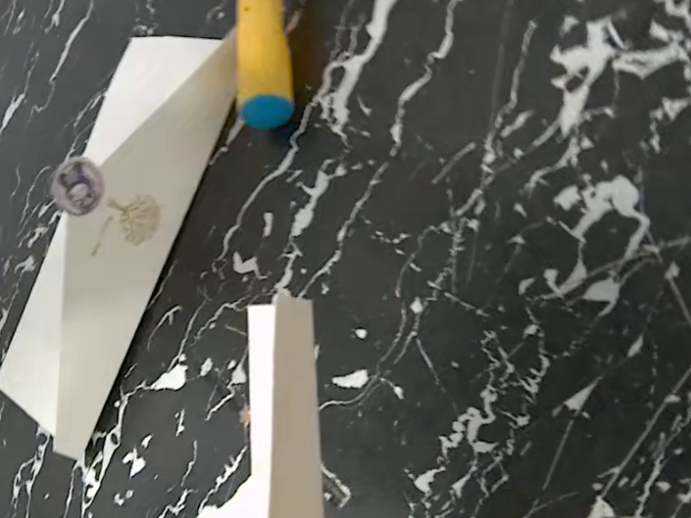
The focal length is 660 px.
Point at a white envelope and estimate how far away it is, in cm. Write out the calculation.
Position in the image: (91, 262)
Edge pixels: (31, 416), (191, 38)
Span in pixels = √((191 - 31)² + (416 - 38)²) = 410 px
Actual span ≈ 21.8 cm
Distance = focal length × actual span / span in pixels = 660 × 21.8 / 410 = 35.1 cm
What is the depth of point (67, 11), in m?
0.470
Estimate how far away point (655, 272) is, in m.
0.199
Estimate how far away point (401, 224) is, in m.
0.258
